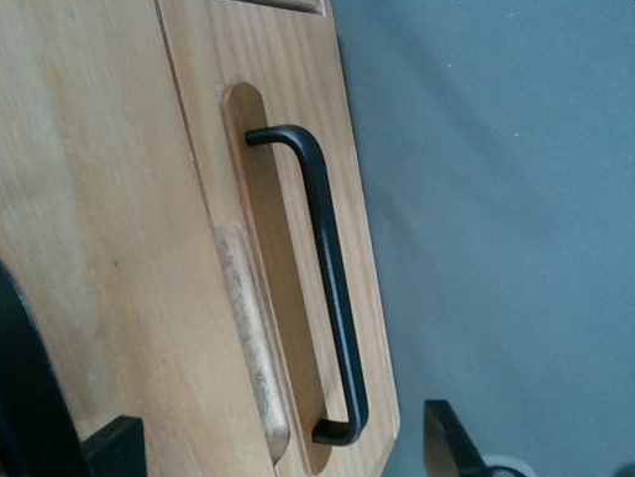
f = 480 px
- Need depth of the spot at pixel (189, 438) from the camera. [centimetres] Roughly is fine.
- Approx. 18 cm.
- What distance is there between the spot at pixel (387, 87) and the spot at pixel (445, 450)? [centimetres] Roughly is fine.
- Approx. 26 cm.
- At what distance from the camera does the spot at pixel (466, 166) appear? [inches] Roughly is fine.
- Approx. 12 in.
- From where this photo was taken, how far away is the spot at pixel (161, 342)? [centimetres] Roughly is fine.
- Approx. 17 cm.
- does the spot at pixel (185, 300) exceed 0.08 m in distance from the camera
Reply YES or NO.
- YES.
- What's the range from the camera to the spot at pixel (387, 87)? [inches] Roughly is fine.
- Approx. 12 in.
